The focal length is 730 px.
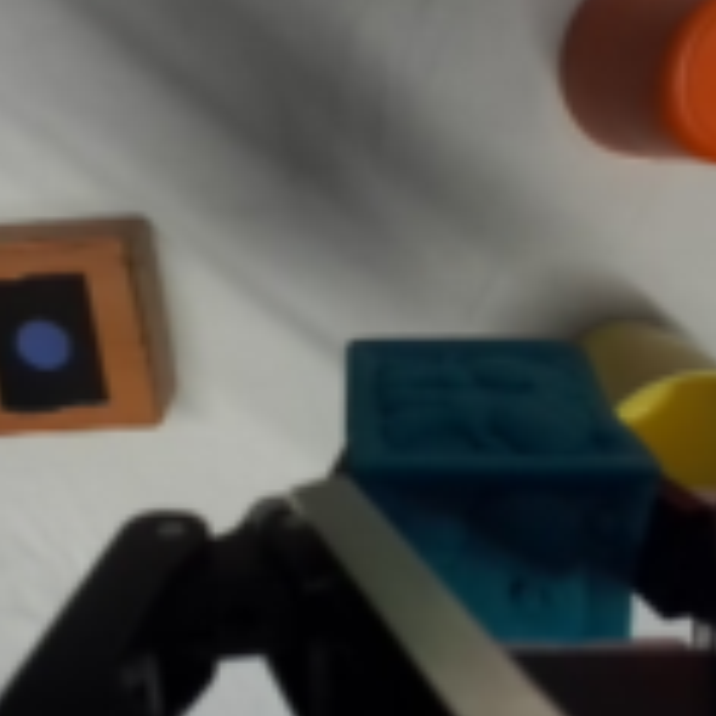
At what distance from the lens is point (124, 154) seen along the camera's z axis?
31.2 cm

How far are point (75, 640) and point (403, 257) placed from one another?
0.266 meters

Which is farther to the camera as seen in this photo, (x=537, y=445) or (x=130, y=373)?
(x=130, y=373)

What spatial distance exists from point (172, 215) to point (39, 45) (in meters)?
0.085

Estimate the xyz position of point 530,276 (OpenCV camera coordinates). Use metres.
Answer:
(0.078, -0.037, 0.338)

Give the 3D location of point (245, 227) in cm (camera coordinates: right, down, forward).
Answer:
(-5.0, -5.8, 32.6)

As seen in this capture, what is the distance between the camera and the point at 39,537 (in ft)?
1.268

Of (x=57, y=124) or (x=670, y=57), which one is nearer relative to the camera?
(x=670, y=57)

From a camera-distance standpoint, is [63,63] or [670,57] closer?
[670,57]

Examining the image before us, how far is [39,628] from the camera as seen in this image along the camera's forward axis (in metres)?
0.410

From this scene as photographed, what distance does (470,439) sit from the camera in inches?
5.23

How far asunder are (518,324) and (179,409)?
0.555 ft

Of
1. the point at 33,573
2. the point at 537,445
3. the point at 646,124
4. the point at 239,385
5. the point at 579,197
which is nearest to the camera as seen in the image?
the point at 537,445

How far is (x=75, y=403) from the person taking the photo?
1.034 feet

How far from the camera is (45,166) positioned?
313mm

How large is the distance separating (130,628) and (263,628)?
27mm

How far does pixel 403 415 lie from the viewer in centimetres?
13.9

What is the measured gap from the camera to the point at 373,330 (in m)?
0.346

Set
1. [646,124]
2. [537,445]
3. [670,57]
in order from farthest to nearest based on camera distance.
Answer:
[646,124]
[670,57]
[537,445]

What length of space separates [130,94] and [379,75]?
10.4 centimetres

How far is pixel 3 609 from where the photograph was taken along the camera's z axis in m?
0.404

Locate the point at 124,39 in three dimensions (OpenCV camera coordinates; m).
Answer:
(-0.095, -0.130, 0.295)

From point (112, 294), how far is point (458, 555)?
0.701 ft
